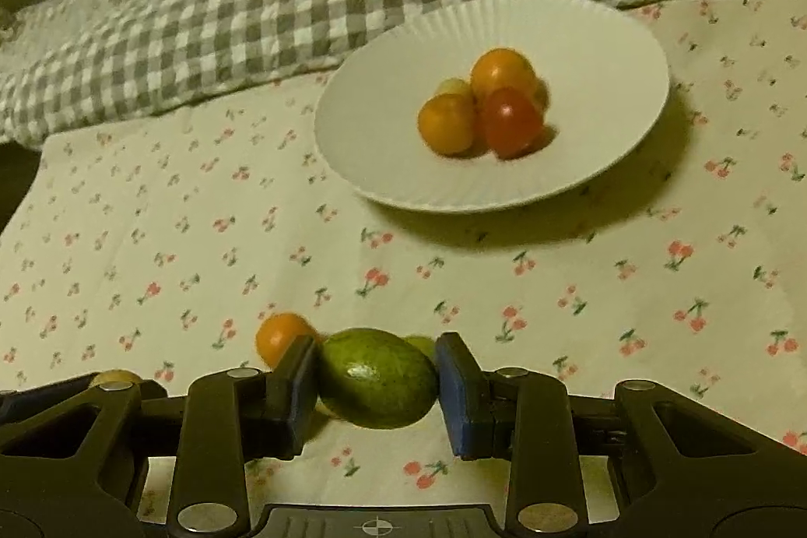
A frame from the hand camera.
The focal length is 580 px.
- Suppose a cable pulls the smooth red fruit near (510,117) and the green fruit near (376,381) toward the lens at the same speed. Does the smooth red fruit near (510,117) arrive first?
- No.
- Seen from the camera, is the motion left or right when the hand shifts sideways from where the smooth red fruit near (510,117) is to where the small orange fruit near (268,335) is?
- Left.
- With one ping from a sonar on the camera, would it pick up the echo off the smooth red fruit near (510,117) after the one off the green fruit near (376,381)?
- Yes.
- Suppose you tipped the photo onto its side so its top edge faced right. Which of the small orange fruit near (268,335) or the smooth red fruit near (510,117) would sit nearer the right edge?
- The smooth red fruit.
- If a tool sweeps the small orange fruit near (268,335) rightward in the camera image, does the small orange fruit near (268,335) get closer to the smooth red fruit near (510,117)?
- Yes.
